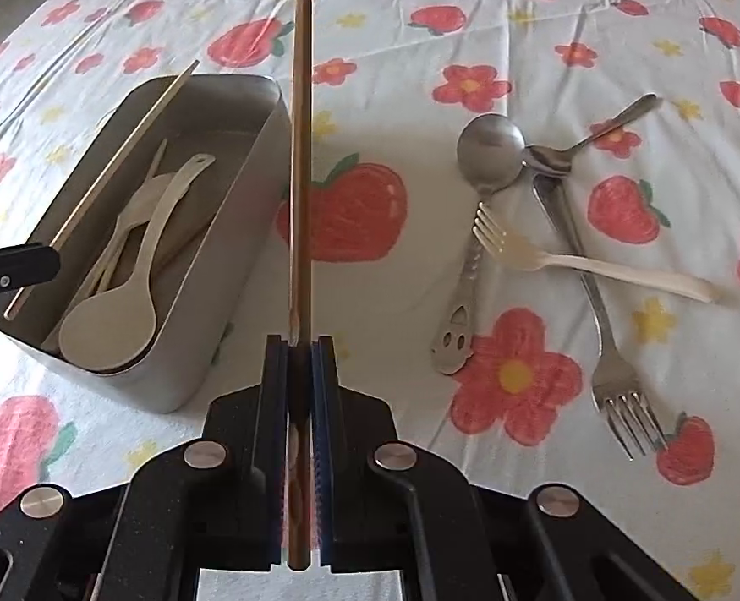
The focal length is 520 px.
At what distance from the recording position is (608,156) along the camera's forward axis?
0.300 meters

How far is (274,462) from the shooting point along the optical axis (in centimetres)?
8.3

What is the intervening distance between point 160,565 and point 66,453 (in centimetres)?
24.1

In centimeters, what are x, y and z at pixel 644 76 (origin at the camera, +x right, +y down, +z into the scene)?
(21.7, -15.9, 33.2)

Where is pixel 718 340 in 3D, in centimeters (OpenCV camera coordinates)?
(18.7, 2.8, 23.3)

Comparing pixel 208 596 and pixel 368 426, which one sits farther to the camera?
pixel 208 596

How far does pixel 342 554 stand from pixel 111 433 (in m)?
0.226

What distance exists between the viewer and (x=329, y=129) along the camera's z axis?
0.342 metres

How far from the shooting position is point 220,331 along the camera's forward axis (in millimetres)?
269

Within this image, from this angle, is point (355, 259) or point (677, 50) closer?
point (355, 259)

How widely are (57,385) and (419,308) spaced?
0.213 metres

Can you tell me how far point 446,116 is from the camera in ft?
1.098

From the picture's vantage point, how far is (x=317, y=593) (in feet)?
0.670

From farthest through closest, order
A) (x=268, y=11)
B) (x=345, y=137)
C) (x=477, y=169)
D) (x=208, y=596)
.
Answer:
(x=268, y=11), (x=345, y=137), (x=477, y=169), (x=208, y=596)

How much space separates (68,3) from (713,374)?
83.1 centimetres

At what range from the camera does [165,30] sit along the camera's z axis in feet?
1.493

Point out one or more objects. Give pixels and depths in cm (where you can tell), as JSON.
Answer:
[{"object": "dark brown chopstick", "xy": [299, 129]}, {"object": "metal fork", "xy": [610, 357], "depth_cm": 24.0}, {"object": "pale plastic fork", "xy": [581, 264], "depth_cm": 26.3}, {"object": "tray", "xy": [217, 332], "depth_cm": 26.5}]

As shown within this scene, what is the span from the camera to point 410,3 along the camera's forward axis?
414mm
